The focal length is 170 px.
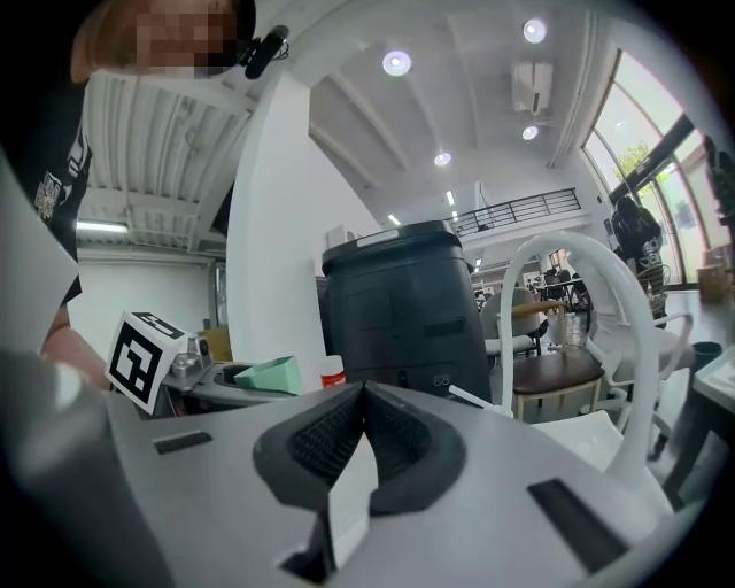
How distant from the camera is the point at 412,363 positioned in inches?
19.41

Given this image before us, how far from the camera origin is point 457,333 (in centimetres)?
46.9

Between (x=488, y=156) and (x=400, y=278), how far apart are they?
20.395ft

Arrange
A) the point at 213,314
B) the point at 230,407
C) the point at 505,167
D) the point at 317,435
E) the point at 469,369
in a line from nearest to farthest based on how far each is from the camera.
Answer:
the point at 317,435
the point at 230,407
the point at 469,369
the point at 213,314
the point at 505,167

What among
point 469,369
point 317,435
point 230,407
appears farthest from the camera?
point 469,369

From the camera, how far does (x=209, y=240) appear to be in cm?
214.4

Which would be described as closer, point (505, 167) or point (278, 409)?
point (278, 409)

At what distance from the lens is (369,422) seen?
9.3 cm

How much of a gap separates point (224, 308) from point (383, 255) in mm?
2023

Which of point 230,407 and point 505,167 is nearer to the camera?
point 230,407

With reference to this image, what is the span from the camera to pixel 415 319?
502mm

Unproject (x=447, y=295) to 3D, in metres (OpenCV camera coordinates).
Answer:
(0.237, 0.001, 0.487)

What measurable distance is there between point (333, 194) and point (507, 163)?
18.305ft

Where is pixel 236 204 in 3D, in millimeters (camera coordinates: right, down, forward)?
(-454, -313, 475)

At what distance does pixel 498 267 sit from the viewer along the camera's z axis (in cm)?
505.4

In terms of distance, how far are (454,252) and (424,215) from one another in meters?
6.149

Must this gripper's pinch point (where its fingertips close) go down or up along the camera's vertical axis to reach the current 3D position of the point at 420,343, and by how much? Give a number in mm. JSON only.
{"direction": "down", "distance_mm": 91}

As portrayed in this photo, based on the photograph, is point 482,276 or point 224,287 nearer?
point 224,287

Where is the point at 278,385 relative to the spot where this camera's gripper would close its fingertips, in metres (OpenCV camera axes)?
(-0.074, 0.030, 0.032)

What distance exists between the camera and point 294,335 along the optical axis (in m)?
0.471

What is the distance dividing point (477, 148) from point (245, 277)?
6.263 meters

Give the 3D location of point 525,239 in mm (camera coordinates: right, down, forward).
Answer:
(4790, -1701, 4045)

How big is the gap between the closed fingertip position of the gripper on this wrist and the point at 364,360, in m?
0.469

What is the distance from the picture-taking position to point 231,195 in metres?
1.524

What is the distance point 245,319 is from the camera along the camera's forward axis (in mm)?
384

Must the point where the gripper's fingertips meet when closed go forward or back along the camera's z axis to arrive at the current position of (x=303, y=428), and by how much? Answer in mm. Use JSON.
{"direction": "back", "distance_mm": 53}

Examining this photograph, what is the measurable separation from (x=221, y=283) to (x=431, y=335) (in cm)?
221.8
